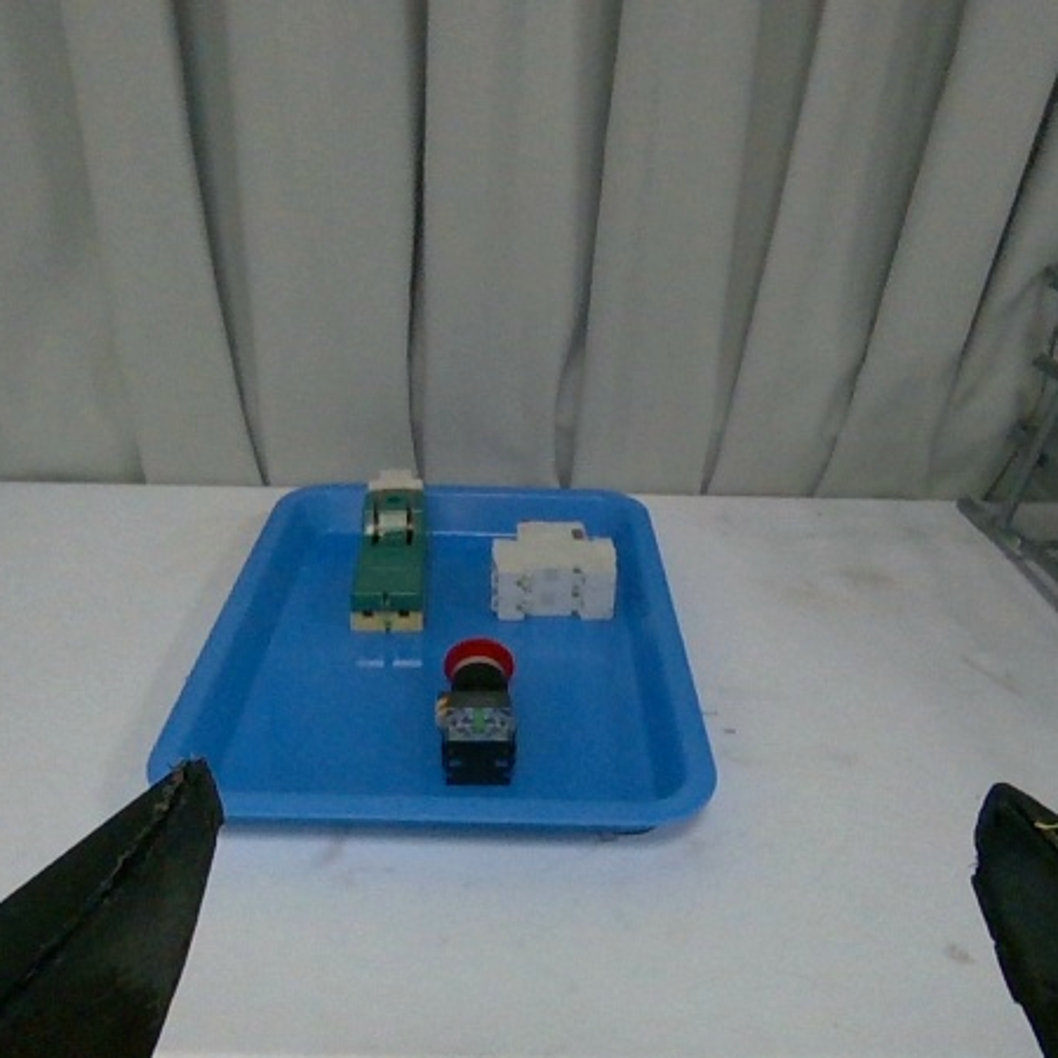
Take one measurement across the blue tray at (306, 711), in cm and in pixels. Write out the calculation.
True size ≈ 26.1 cm
Opposite edges: (203, 651), (687, 663)
Size in pixels = √((687 − 203)² + (663 − 651)²) = 484 px
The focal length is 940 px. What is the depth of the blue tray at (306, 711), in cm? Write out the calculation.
Depth = focal length × true size ÷ size in pixels = 940 × 26.1 ÷ 484 = 50.7 cm
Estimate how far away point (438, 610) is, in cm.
60.1
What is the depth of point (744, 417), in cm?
70.8
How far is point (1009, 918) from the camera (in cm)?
9.3
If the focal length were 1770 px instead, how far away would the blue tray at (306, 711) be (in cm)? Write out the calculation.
Depth = focal length × true size ÷ size in pixels = 1770 × 26.1 ÷ 484 = 95.4 cm
